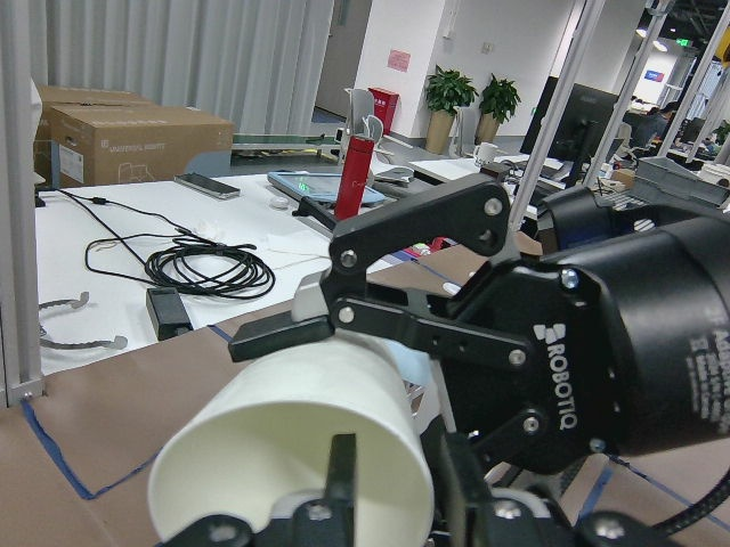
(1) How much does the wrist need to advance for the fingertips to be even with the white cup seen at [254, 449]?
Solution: 13mm
